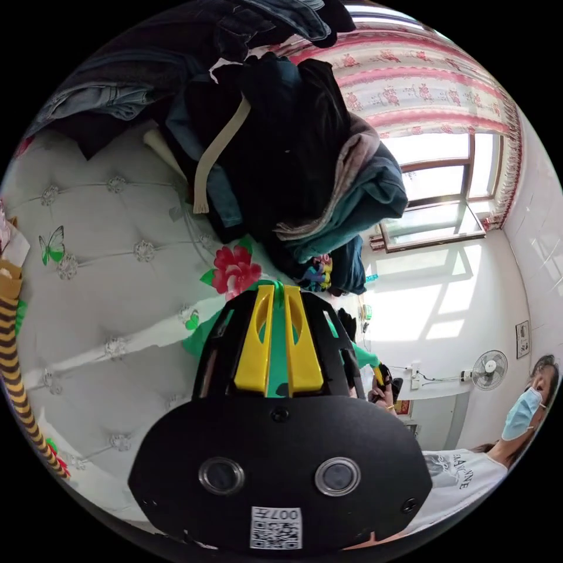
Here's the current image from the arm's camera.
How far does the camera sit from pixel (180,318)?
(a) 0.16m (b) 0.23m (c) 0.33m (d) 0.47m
b

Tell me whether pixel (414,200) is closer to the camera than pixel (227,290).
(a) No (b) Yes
a

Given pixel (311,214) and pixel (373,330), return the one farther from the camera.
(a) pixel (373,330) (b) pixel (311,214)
a

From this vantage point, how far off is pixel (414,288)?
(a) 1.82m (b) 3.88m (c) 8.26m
a

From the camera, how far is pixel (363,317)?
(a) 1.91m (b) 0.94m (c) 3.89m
a

